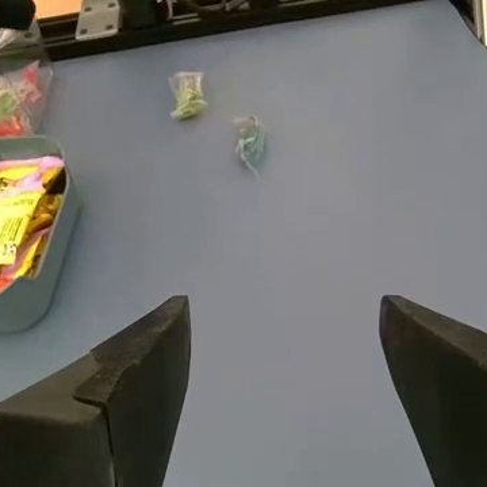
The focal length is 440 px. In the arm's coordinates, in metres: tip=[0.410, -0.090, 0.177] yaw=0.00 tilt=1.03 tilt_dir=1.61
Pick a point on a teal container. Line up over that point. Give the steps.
Teal container: pixel (15, 309)
Going straight down, the gripper lands at: (290, 477)
Gap right in the picture ≈ -0.178 m
Gap up in the picture ≈ 0.100 m
Picture right, in the arm's axes = (cos(yaw), sin(yaw)) = (cos(0.00), sin(0.00)) = (1.000, 0.000)
Picture up, in the arm's axes = (-sin(yaw), cos(yaw)) = (0.000, 1.000)
Move = gap right · picture right + gap up · picture up = -0.178 · (1.000, 0.000) + 0.100 · (0.000, 1.000) = (-0.178, 0.100) m
Goal = tip + move = (0.410, -0.090) + (-0.178, 0.100) = (0.232, 0.010) m
Distance to move = √((-0.178)² + 0.100²) = 0.204 m
Lined up before moving (within 0.02 m)? 0.204 ≥ 0.02, so no
